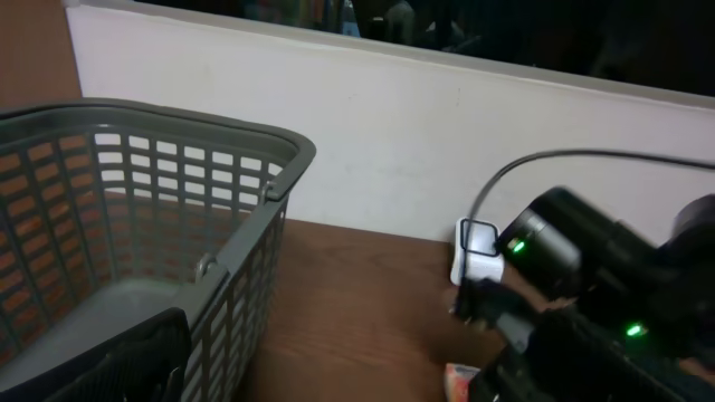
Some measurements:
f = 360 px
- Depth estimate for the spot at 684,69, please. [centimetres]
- 67.5cm.
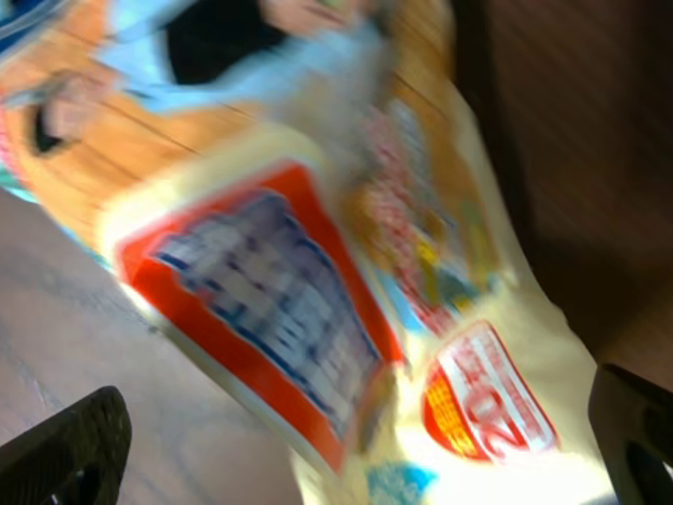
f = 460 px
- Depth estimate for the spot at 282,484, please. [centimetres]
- 19.5cm.
